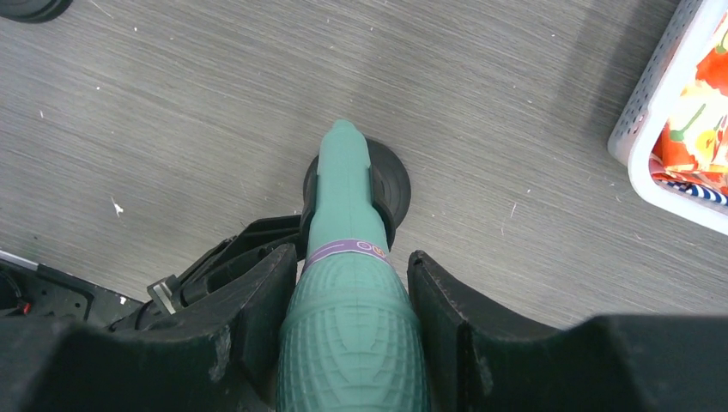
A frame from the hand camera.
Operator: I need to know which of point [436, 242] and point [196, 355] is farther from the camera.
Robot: point [436, 242]
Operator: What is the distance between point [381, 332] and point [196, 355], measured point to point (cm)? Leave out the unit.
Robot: 5.8
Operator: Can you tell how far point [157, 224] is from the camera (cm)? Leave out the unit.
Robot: 40.9
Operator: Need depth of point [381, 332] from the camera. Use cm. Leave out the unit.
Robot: 10.3
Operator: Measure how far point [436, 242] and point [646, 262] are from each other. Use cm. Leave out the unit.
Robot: 23.5
